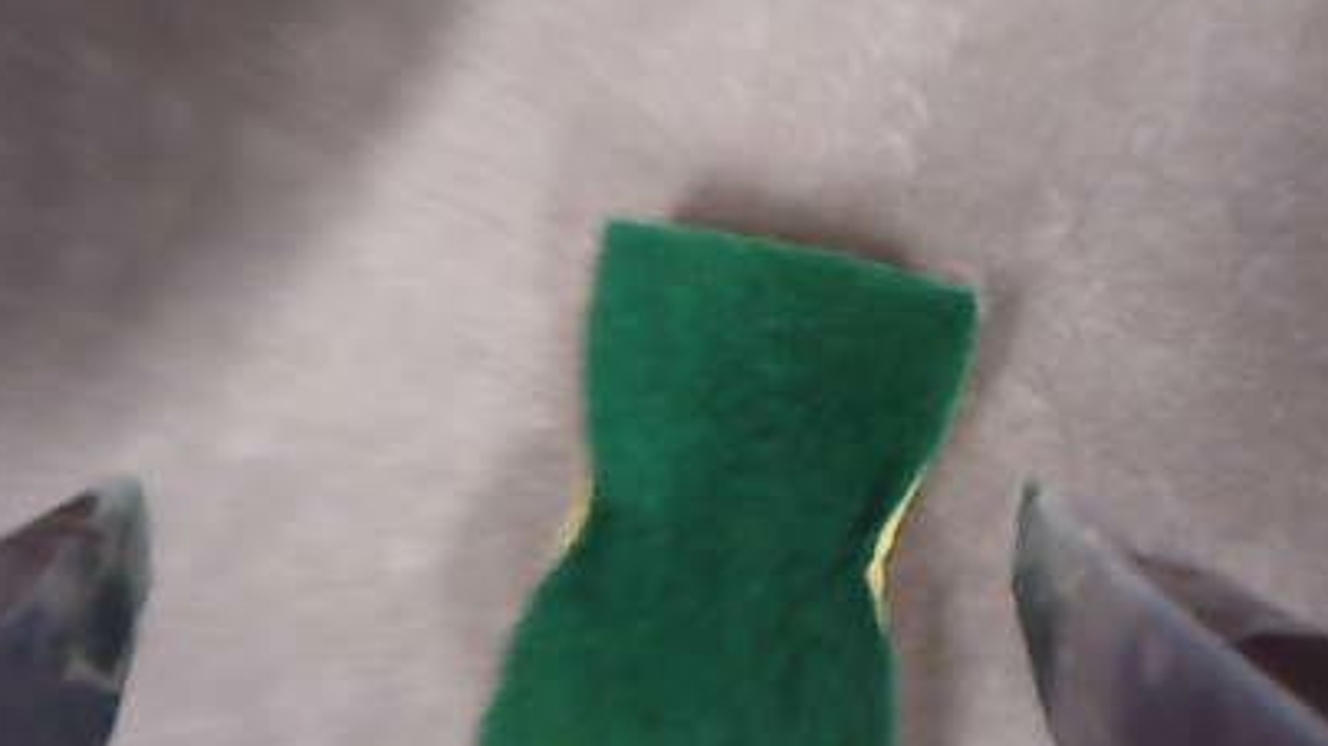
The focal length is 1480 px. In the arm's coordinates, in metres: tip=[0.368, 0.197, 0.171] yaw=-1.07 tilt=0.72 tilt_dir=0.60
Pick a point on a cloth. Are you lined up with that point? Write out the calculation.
Cloth: pixel (741, 540)
Spot straight below the gripper: (639, 630)
Gap right in the picture ≈ 0.017 m
Gap up in the picture ≈ 0.015 m
Picture right, in the arm's axes = (cos(yaw), sin(yaw)) = (cos(-1.07), sin(-1.07)) = (0.480, -0.877)
Picture up, in the arm's axes = (-sin(yaw), cos(yaw)) = (0.877, 0.480)
Move = gap right * picture right + gap up * picture up = 0.017 * (0.480, -0.877) + 0.015 * (0.877, 0.480) = (0.021, -0.008) m
New position = tip + move = (0.368, 0.197) + (0.021, -0.008) = (0.389, 0.189) m
Length of the move = sqrt(0.021^2 + (-0.008)^2) = 0.022 m
Lined up (within 0.02 m)? 0.022 >= 0.02, so no
